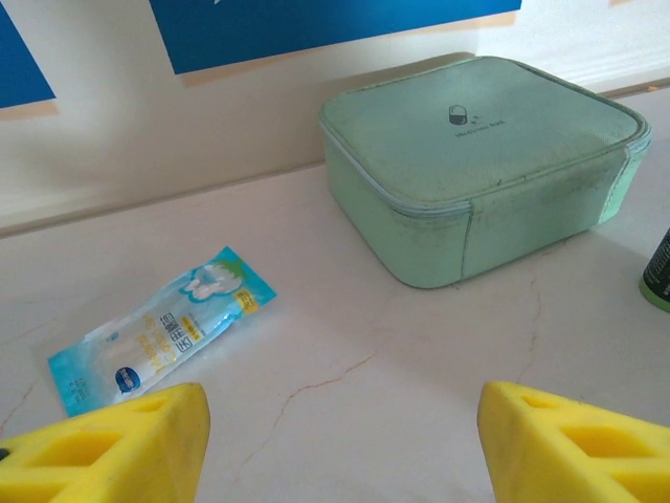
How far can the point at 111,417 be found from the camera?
0.076 m

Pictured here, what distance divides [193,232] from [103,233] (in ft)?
0.356

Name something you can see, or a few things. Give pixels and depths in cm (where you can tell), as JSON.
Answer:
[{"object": "blue snack packet", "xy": [162, 330], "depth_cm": 33.1}, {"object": "green bottle", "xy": [656, 275]}, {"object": "mint-green square case", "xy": [475, 158], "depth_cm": 34.1}]

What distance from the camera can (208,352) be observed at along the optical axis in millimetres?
331

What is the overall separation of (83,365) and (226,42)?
34.3 centimetres

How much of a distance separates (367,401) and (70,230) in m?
0.399

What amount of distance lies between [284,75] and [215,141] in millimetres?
115

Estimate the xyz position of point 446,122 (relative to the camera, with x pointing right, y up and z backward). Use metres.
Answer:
(0.106, 0.123, -0.392)

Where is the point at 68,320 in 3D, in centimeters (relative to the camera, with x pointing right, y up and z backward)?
(-24.3, -6.3, -37.2)

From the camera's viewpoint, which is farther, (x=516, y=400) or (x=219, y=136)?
(x=219, y=136)

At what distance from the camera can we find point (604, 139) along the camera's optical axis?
341mm

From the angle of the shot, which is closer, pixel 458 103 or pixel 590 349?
pixel 590 349

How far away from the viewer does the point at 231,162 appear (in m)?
0.528

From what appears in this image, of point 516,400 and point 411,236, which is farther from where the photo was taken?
point 411,236

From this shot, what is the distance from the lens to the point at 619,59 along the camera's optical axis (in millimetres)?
579

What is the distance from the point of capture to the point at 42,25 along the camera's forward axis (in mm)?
387

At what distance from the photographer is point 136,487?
0.211 feet

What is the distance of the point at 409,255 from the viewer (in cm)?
33.5
